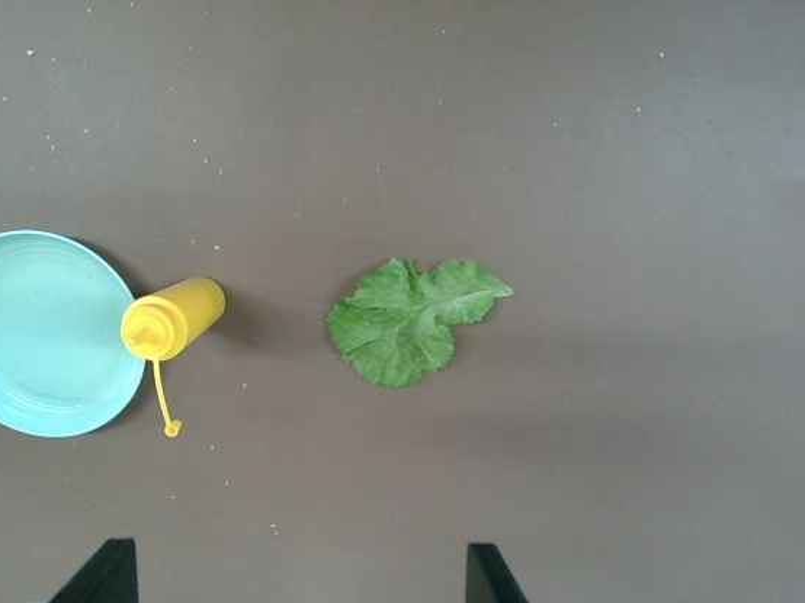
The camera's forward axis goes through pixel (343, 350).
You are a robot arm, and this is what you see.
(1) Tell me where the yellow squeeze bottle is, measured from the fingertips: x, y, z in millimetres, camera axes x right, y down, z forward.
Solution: [-115, -79, 222]
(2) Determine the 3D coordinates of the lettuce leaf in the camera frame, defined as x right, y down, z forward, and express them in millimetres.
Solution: [44, -20, 533]
